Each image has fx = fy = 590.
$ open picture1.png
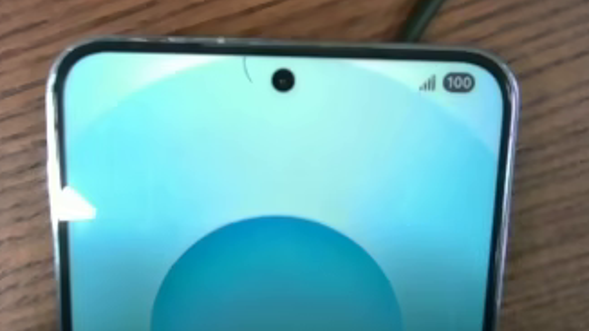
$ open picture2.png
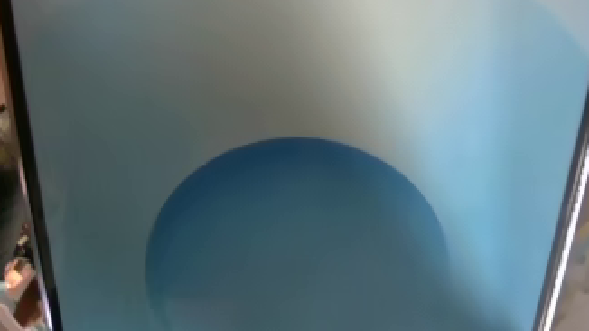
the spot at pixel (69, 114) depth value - 7.1cm.
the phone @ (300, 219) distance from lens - 7.6cm.
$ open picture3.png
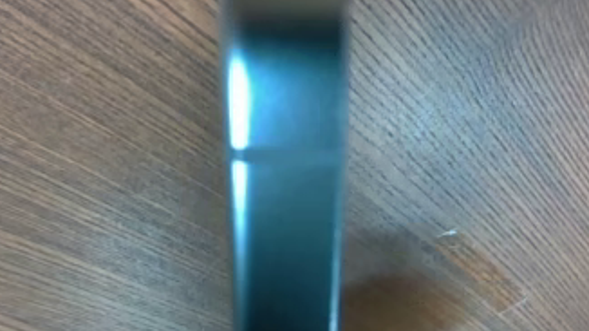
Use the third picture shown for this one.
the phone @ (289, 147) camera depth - 4.9cm.
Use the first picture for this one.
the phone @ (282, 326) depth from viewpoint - 9.3cm.
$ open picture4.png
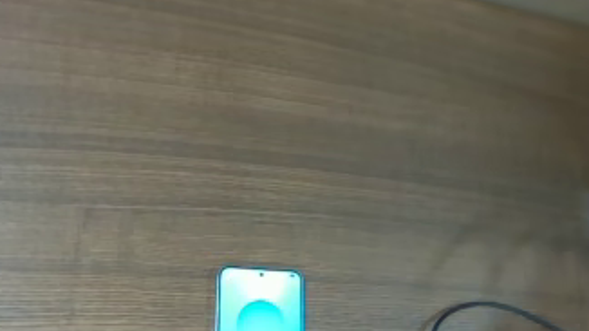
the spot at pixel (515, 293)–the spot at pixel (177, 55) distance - 38.7cm.
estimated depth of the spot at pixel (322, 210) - 51.6cm.
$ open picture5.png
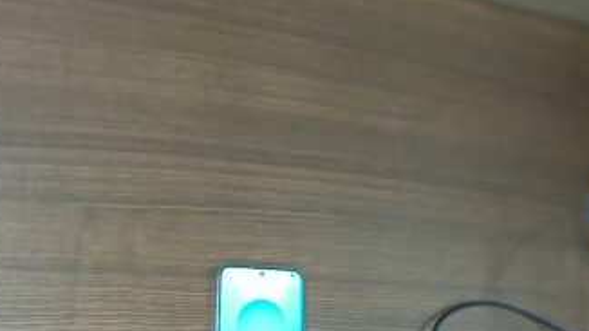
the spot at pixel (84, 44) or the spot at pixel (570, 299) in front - The spot at pixel (84, 44).
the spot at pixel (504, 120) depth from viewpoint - 63.3cm.
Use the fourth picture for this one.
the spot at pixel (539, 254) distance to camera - 58.4cm.
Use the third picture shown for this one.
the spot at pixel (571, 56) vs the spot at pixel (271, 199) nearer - The spot at pixel (271, 199).
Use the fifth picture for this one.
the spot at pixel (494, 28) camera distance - 67.8cm.
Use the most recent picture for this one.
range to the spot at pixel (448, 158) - 58.8cm.
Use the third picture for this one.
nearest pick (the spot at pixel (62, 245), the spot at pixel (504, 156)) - The spot at pixel (62, 245).
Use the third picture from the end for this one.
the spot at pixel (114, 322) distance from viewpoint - 22.3cm.
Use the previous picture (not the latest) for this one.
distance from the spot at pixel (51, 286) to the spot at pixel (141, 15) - 24.8cm.
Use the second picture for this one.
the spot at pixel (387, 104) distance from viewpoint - 7.2cm.
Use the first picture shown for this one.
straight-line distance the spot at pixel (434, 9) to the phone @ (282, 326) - 5.8cm.
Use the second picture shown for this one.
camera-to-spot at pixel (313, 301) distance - 8.0cm.
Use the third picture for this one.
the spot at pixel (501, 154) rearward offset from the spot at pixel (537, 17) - 3.6cm.
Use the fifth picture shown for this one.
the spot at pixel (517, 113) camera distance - 64.3cm.
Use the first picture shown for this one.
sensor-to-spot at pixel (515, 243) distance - 10.6cm.
